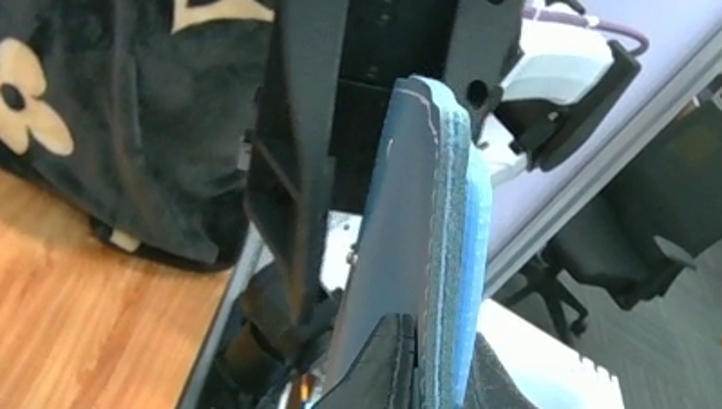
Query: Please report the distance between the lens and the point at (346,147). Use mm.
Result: 261 mm
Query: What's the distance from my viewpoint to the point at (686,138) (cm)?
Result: 259.3 cm
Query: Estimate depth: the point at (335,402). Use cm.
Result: 9.9 cm
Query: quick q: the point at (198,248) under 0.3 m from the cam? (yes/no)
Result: No
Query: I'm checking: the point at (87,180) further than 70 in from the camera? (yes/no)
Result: No
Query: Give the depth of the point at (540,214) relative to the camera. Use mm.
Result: 935 mm
